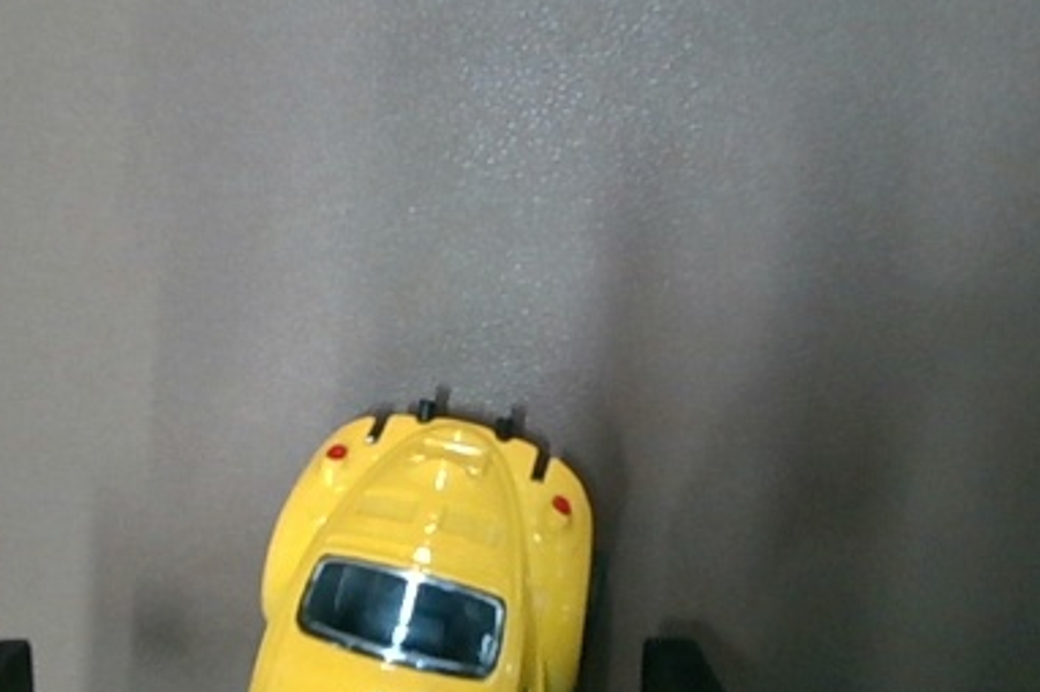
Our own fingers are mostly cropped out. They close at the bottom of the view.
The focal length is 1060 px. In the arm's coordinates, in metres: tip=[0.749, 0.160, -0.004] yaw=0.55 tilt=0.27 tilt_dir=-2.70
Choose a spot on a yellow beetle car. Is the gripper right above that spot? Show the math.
Yellow beetle car: at (415, 687)
Spot straight below the gripper: (339, 661)
Gap right in the image ≈ 0.021 m
Gap up in the image ≈ 0.013 m (as if seen from straight overhead; perspective puts the point's pixel below the landing spot)
Image right, in the arm's axes = (cos(yaw), sin(yaw)) = (cos(0.55), sin(0.55)) = (0.853, 0.523)
Image up, in the arm's axes = (-sin(yaw), cos(yaw)) = (-0.523, 0.853)
Move = gap right * image right + gap up * image up = 0.021 * (0.853, 0.523) + 0.013 * (-0.523, 0.853) = (0.011, 0.022) m
Goal = tip + move = (0.749, 0.160) + (0.011, 0.022) = (0.760, 0.182) m
Length of the move = sqrt(0.011^2 + 0.022^2) = 0.025 m
Lined up (within 0.02 m)? 0.025 >= 0.02, so no
